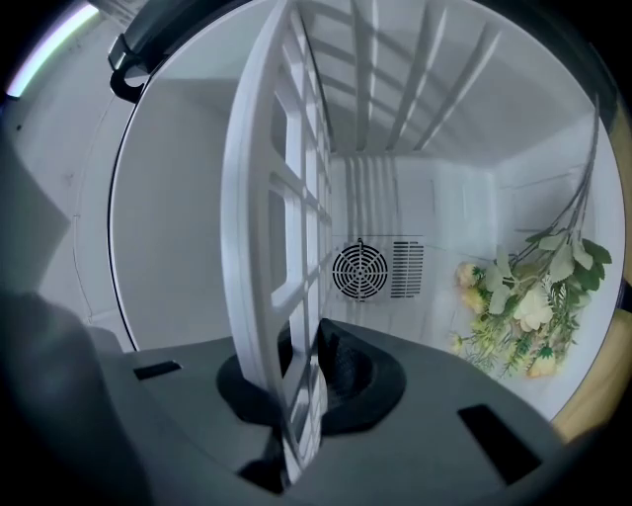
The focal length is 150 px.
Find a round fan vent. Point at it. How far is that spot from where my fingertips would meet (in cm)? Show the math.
Where the fingertips would meet: at (307, 319), depth ≈ 10.7 cm
Round fan vent: at (361, 269), depth ≈ 20.1 cm
Forward = object depth − fingertip depth = 20.1 − 10.7 = 9.4 cm
Right of the fingertips ≈ 6.9 cm
Down from the fingertips ≈ -2.5 cm
Total distance = √(forward² + right² + down²) = √(9.4² + 6.9² + (-2.5)²) = 11.9 cm
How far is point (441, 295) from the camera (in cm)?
19.6
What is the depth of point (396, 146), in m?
0.164
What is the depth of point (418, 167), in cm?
18.0
